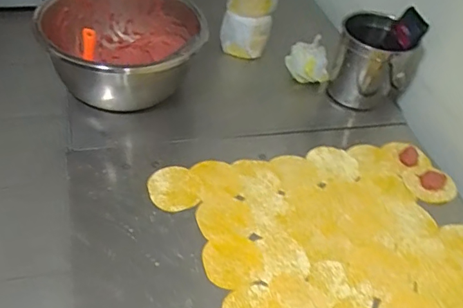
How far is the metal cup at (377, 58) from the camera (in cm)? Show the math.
Endpoints: (368, 11), (368, 110)
Actual size ≈ 18.2 cm
Apparent size = 110 - 11 = 99 px
Focal length ≈ 480 px
Distance from the camera = focal length × actual size / apparent size = 480 × 18.2 / 99 = 88.2 cm
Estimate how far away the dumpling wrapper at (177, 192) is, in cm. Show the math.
Endpoints: (146, 188), (201, 188)
Actual size ≈ 8.4 cm
Apparent size = 201 - 146 = 55 px
Distance from the camera = focal length × actual size / apparent size = 480 × 8.4 / 55 = 73.3 cm
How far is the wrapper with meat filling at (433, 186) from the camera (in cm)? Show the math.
Endpoints: (405, 185), (456, 185)
Actual size ≈ 8.1 cm
Apparent size = 456 - 405 = 51 px
Distance from the camera = focal length × actual size / apparent size = 480 × 8.1 / 51 = 76.2 cm
